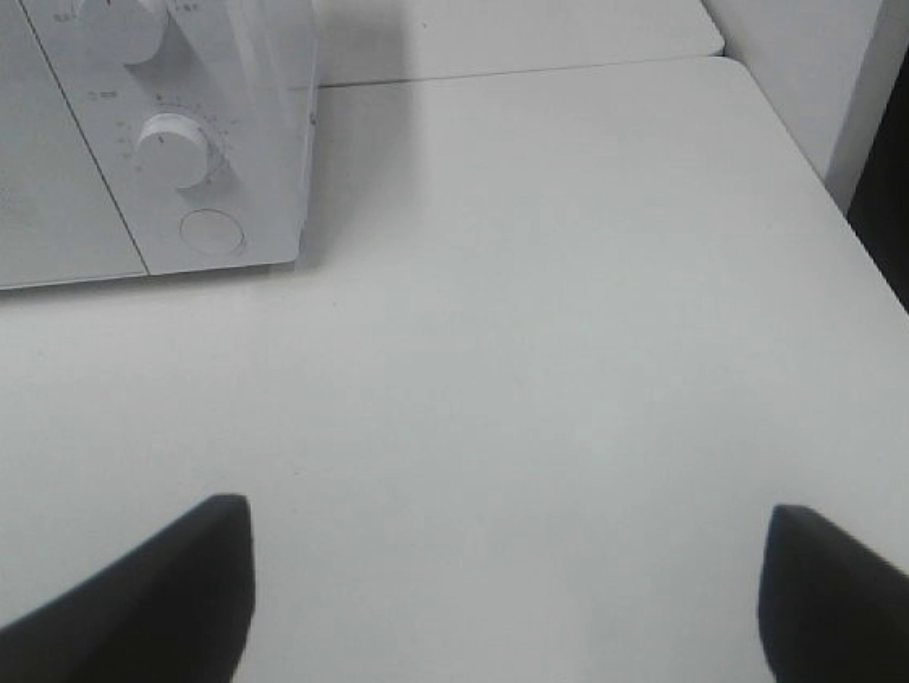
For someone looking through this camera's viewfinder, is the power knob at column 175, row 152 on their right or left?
Left
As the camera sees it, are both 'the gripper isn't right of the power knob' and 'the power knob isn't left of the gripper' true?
No
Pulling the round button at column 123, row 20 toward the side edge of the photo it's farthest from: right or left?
Right
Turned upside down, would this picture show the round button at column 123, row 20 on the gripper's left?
No
